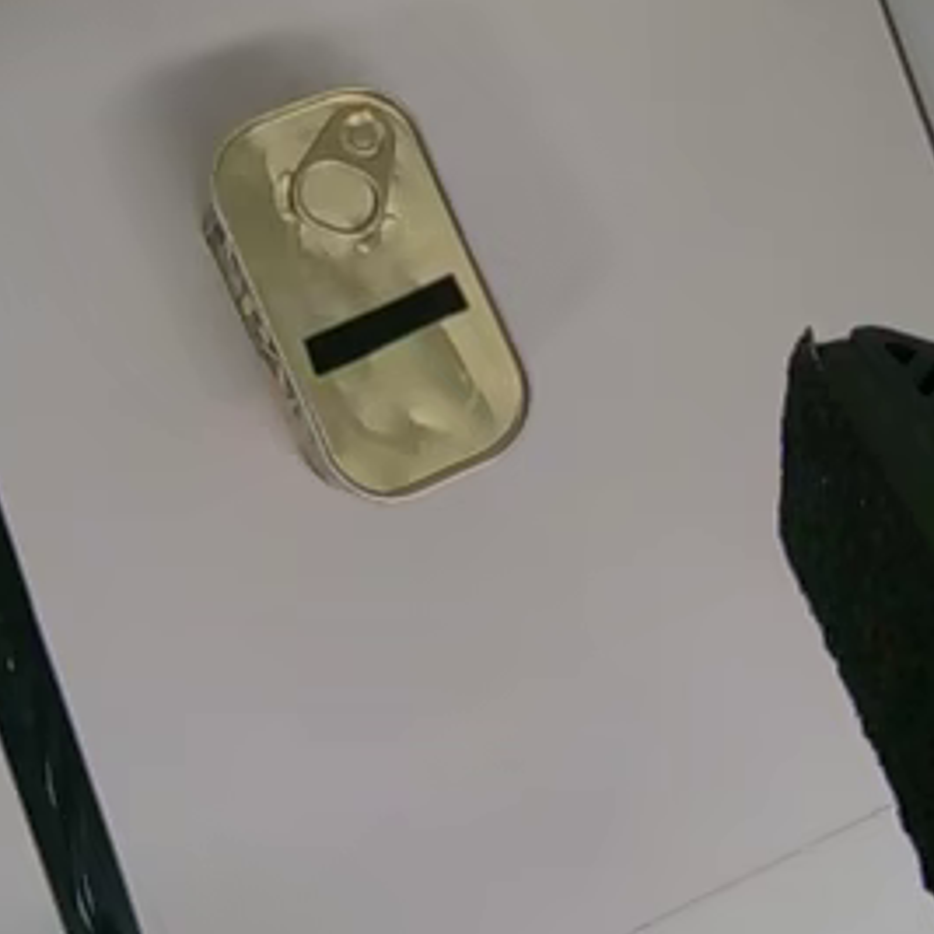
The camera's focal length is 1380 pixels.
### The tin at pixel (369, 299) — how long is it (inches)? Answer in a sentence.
Along its longest axis, the tin at pixel (369, 299) measures 4.0 in.

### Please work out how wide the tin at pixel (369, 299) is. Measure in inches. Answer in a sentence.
To fit around the tin at pixel (369, 299), the fingers should spread 2.3 in.

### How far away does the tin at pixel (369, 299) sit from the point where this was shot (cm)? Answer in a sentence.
The z-distance from the camera to the tin at pixel (369, 299) is 34.1 cm.

